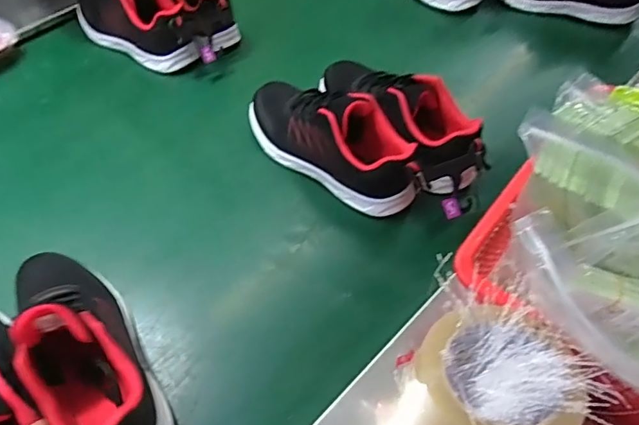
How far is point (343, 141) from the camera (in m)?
0.530
